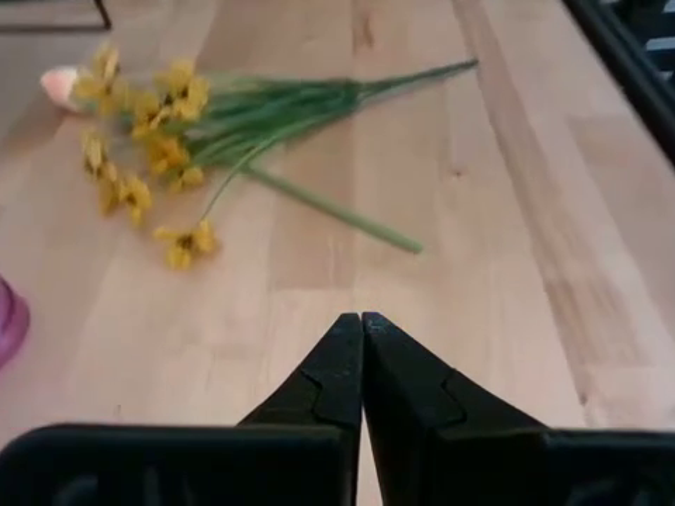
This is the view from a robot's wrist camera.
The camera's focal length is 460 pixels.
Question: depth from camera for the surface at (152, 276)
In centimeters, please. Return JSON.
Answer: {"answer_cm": 24.9}

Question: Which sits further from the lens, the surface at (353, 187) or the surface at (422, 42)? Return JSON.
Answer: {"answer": "surface at (422, 42)"}

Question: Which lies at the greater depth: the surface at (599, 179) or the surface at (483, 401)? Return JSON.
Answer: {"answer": "surface at (599, 179)"}

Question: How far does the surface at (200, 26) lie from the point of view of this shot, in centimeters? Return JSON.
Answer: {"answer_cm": 45.3}

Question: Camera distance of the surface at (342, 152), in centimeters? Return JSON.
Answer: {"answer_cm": 30.8}

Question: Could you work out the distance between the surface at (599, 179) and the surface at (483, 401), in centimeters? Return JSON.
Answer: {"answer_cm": 26.0}

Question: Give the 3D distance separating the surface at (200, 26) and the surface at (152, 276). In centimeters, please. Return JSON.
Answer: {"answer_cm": 32.0}

